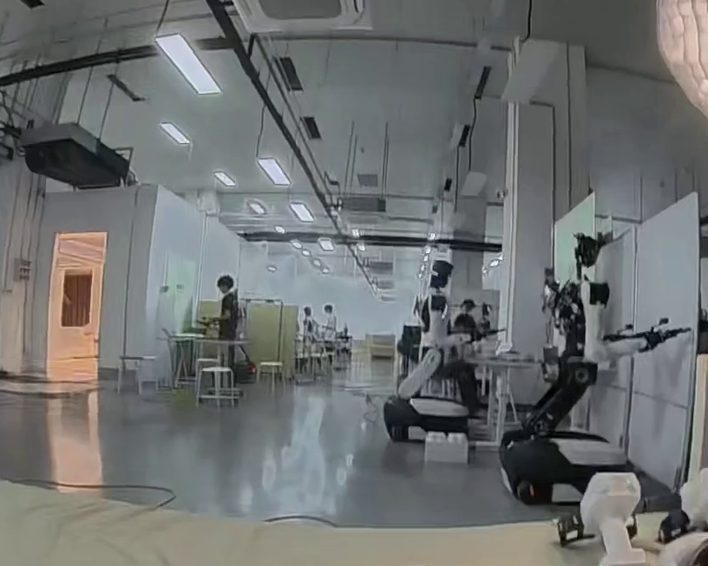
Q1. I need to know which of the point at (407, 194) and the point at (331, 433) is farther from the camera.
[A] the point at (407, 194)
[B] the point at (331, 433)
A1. [A]

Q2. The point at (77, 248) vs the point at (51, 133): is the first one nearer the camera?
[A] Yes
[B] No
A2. [B]

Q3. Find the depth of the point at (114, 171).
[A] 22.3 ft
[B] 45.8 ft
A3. [A]

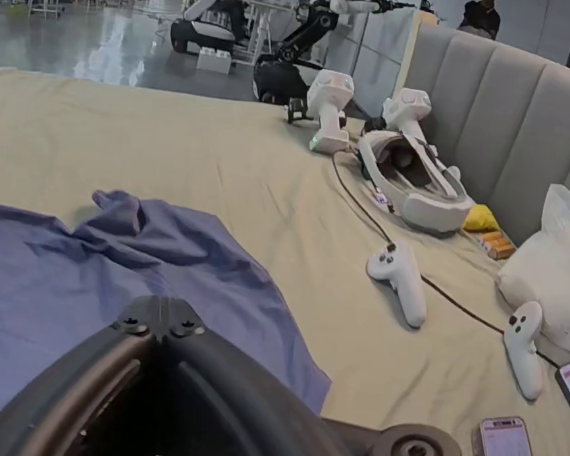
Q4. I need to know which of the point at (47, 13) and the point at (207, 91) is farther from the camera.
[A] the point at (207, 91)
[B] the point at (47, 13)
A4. [B]

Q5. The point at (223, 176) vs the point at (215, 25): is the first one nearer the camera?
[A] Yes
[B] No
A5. [A]

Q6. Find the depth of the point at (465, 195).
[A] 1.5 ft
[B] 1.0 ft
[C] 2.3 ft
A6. [C]

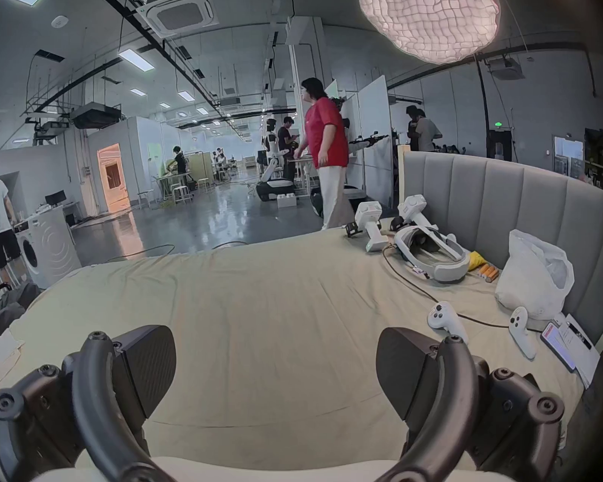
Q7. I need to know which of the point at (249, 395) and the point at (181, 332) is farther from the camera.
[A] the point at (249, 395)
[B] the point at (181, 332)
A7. [B]

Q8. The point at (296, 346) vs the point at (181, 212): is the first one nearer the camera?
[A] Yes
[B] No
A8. [A]

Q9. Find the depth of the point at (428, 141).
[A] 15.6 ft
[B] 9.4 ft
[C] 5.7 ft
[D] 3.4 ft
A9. [B]

